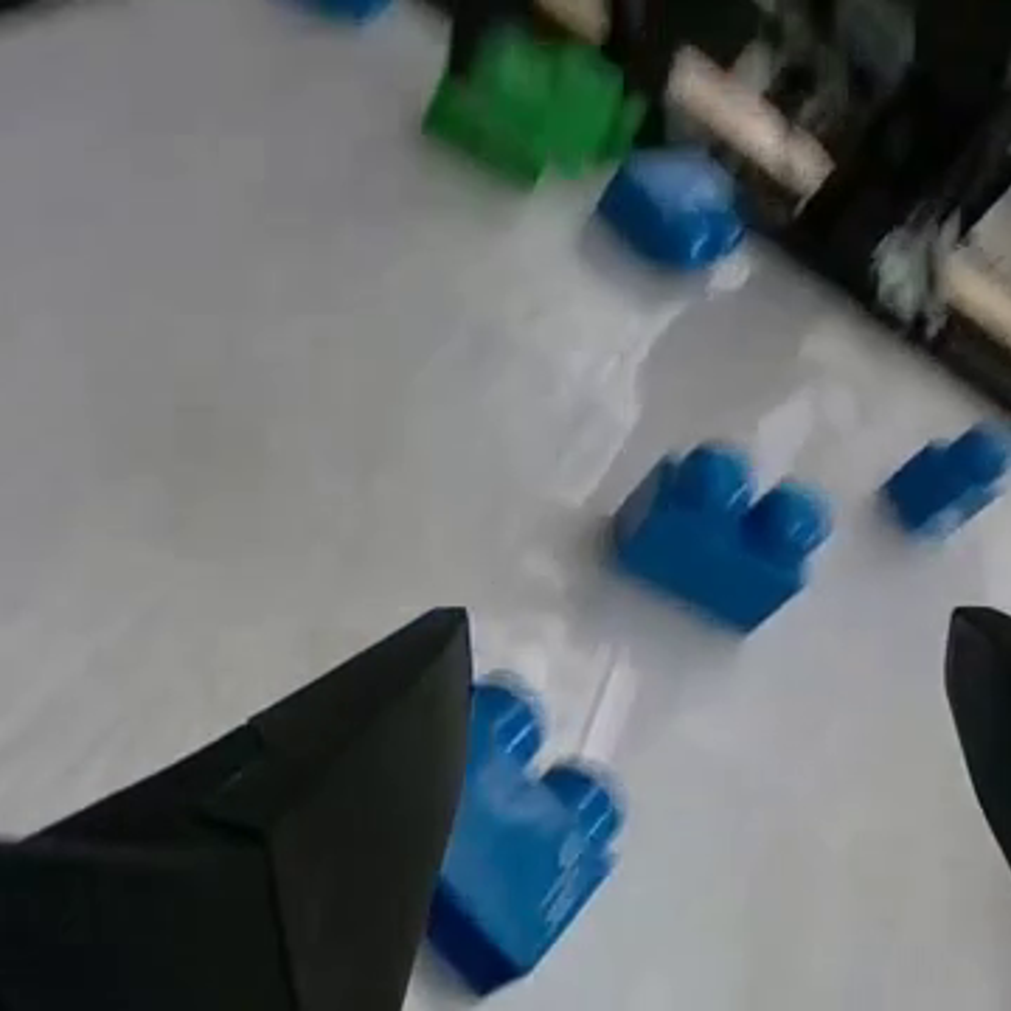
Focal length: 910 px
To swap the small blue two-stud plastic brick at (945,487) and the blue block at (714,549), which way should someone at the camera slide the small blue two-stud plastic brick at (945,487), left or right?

left

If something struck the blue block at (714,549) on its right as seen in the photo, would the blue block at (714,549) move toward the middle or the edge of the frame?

the middle

